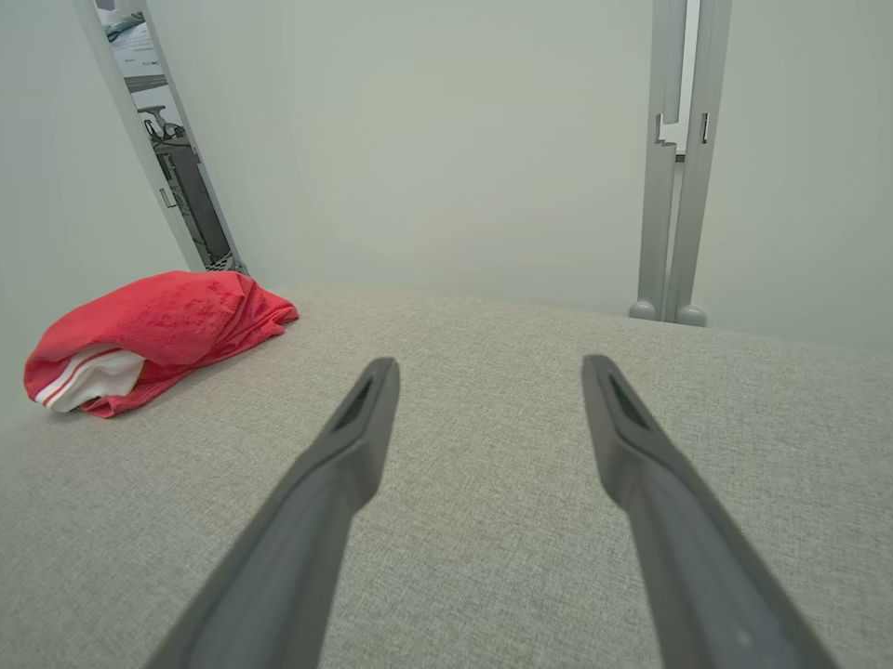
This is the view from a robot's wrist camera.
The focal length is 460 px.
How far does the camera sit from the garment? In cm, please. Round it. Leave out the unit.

36

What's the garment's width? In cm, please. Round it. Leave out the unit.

9

